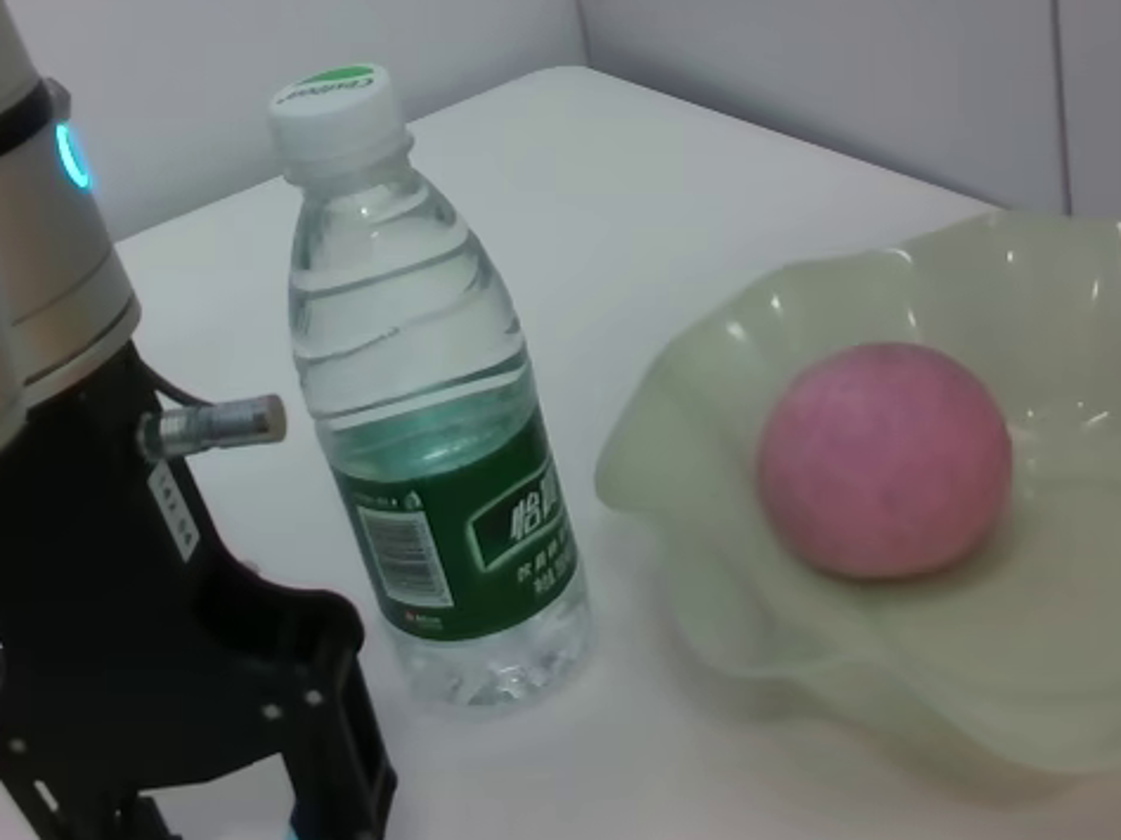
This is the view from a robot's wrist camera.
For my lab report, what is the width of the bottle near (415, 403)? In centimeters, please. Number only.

5.8

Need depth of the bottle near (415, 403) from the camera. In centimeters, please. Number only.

35.7

